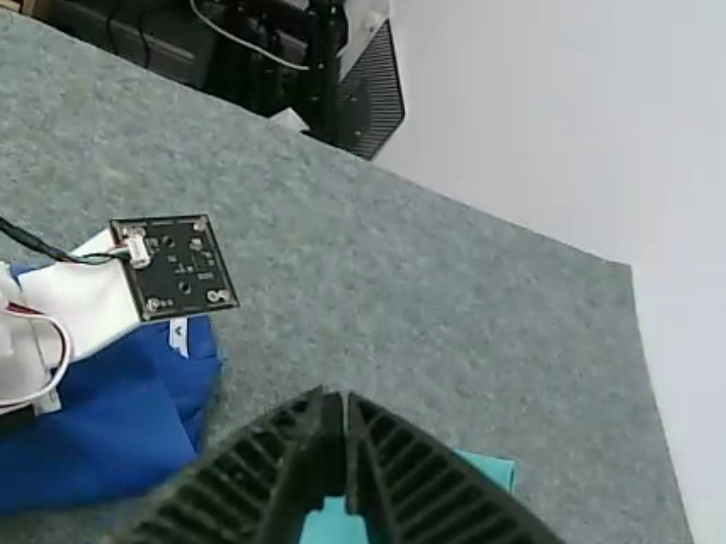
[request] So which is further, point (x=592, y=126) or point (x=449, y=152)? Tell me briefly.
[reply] Looking at point (x=592, y=126) and point (x=449, y=152), the one further back is point (x=449, y=152).
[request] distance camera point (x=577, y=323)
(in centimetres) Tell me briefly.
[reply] Point (x=577, y=323) sits 64.6cm from the camera.
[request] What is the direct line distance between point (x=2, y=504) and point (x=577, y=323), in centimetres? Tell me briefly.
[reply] Point (x=2, y=504) and point (x=577, y=323) sit about 45.3cm from each other.
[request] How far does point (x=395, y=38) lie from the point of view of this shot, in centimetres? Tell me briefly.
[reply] Point (x=395, y=38) appears at a camera distance of 149.4cm.
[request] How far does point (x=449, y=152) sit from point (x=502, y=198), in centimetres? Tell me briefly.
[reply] The actual distance between point (x=502, y=198) and point (x=449, y=152) is close to 19.3cm.
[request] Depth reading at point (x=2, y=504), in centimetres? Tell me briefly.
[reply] In camera coordinates, point (x=2, y=504) has a depth of 36.1cm.
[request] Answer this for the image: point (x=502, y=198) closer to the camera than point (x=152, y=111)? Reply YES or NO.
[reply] NO
